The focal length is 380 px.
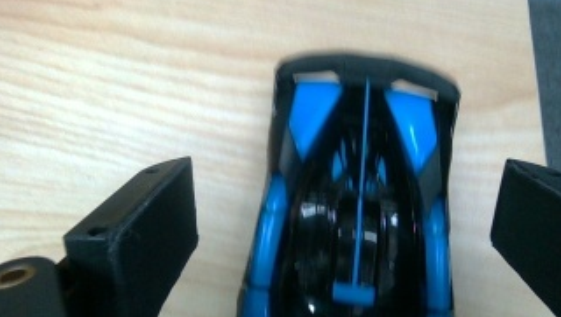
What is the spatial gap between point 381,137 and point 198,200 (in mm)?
75

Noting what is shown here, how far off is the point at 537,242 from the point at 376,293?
4.6 cm

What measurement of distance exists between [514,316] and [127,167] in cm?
15.9

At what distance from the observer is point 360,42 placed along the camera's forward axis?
0.628 ft

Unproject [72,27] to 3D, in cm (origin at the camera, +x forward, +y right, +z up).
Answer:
(20.1, -10.5, 6.7)

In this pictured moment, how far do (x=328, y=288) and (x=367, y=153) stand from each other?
45 mm

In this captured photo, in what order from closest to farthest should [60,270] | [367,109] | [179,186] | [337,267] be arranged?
[60,270] → [179,186] → [337,267] → [367,109]

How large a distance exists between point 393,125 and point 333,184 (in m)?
0.030

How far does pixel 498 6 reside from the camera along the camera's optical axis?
0.203 m

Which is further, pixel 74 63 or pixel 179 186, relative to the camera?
pixel 74 63

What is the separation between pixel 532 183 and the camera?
80 mm

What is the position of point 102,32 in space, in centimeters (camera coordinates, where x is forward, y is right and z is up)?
(19.9, -8.9, 6.4)

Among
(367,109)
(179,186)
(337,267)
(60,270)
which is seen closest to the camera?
(60,270)

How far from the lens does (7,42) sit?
19.6 cm

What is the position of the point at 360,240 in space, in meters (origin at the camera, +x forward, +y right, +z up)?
(0.113, 0.024, -0.025)

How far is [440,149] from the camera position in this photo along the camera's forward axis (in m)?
0.125

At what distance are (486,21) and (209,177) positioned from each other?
16.6 cm

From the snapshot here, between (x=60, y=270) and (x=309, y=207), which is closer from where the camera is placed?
(x=60, y=270)

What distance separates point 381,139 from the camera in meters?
0.128

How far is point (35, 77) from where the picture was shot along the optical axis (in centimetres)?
18.5

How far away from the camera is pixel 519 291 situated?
0.133 metres

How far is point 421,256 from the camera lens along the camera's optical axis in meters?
0.113

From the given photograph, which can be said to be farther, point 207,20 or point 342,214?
point 207,20
